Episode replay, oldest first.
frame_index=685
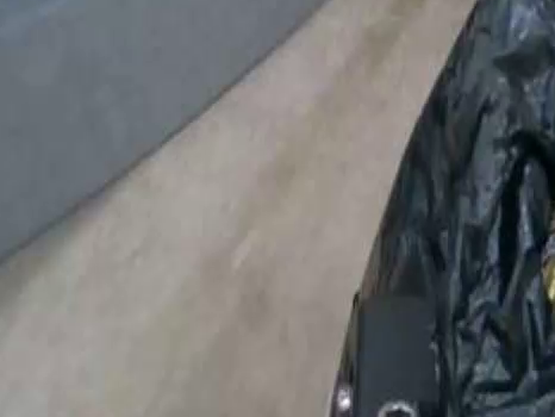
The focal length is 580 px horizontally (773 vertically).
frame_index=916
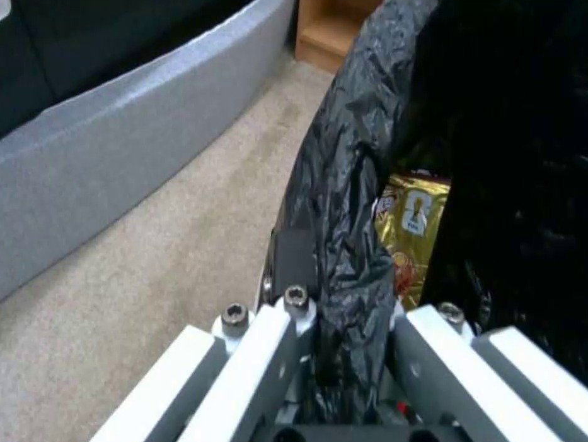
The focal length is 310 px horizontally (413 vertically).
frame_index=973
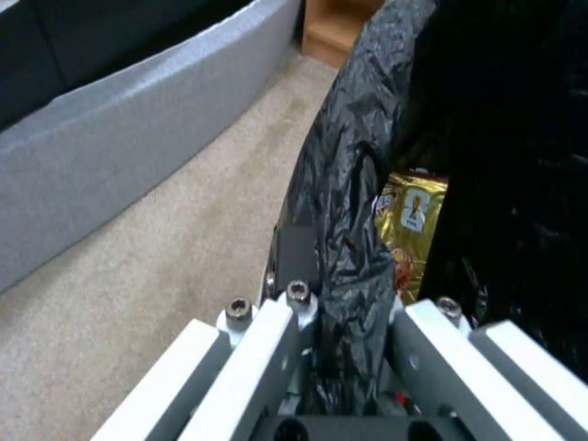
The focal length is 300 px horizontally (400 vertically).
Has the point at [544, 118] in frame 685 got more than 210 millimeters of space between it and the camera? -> no
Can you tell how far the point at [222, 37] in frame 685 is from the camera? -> approx. 726 millimeters
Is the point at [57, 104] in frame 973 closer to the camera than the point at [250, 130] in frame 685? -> yes
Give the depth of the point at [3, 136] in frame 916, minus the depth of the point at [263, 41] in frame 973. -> -330 millimeters
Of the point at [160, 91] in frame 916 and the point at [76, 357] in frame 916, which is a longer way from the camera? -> the point at [160, 91] in frame 916
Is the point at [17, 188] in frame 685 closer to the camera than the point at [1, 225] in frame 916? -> no
